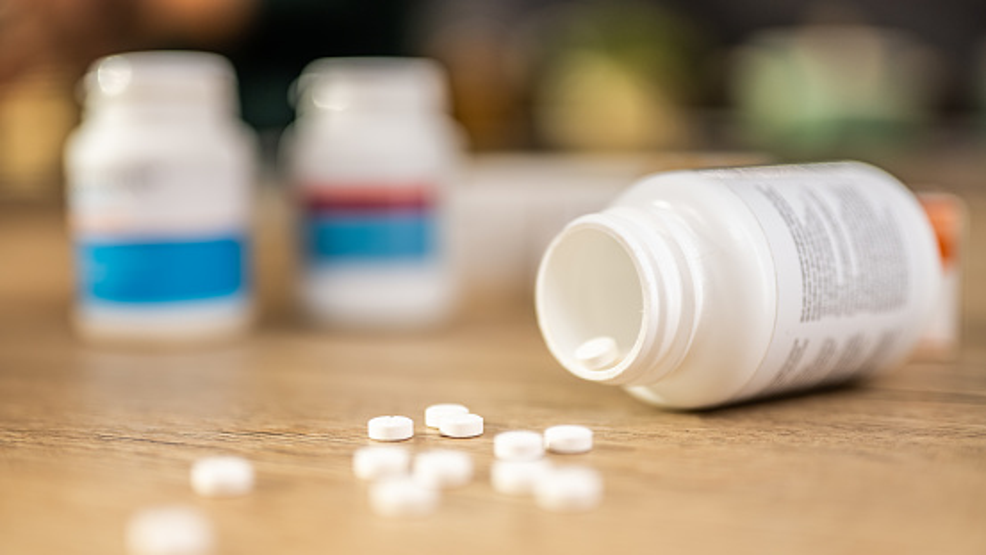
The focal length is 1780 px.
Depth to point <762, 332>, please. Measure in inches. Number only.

15.2

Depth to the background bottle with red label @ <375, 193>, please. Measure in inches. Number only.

20.2

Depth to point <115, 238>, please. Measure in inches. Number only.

19.2

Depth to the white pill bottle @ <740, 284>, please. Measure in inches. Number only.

15.2

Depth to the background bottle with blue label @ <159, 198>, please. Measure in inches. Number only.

19.0

